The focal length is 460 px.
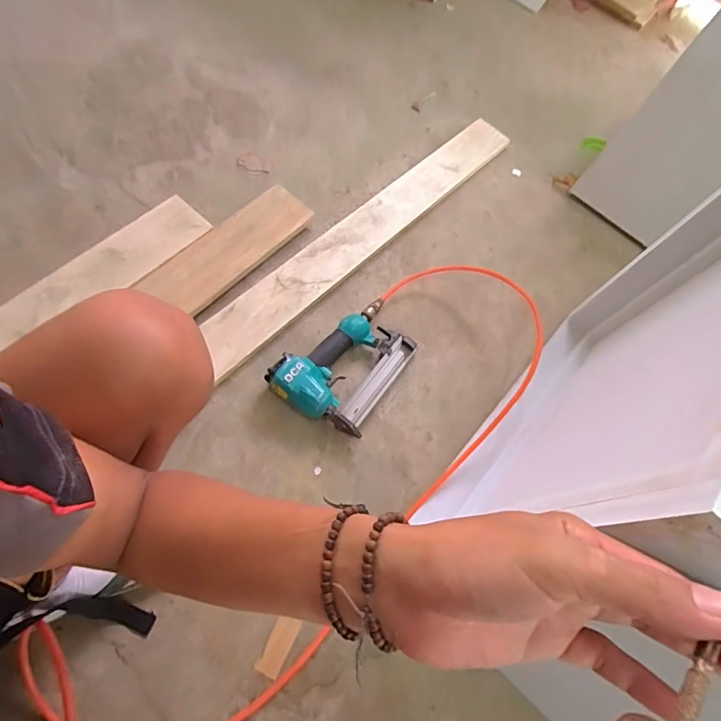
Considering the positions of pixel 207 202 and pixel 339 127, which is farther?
pixel 339 127

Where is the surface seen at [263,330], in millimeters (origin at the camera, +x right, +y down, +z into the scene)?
(-170, -52, 803)

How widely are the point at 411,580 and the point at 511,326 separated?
0.817 metres

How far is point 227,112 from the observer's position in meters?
1.156

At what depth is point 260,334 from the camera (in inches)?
31.47

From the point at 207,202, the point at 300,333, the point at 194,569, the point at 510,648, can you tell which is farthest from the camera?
the point at 207,202

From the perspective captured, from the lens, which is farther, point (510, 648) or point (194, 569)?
point (194, 569)

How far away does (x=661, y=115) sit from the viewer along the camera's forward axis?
0.974 meters

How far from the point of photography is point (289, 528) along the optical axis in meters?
0.253

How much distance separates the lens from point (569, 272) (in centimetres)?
106.0

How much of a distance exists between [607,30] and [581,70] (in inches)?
11.28

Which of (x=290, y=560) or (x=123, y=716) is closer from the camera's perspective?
(x=290, y=560)

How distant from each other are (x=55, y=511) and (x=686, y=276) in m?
0.824

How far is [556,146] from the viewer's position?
123.8cm

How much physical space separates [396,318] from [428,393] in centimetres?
15.8

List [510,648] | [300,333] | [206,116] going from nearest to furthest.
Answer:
[510,648] < [300,333] < [206,116]

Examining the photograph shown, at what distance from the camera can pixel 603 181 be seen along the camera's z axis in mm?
1100

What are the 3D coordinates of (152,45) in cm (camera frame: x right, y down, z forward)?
(-53.8, -81.4, 119.4)

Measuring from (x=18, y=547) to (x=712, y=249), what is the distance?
835mm

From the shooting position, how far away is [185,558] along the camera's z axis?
0.953ft

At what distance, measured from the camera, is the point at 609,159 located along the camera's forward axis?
106.7 cm

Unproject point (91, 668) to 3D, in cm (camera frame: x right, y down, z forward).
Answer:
(-33.9, 38.7, 57.2)

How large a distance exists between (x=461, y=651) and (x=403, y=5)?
1.799 m
